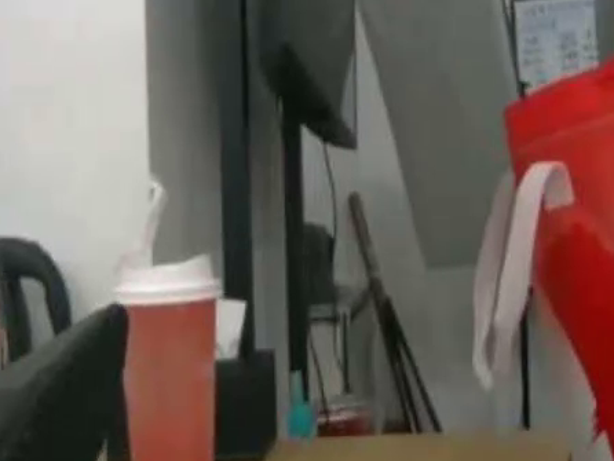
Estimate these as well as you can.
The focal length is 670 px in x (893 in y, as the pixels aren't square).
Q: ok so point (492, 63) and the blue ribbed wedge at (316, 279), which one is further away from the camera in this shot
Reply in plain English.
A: I can't spot any blue ribbed wedge.
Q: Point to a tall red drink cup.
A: (170, 414)
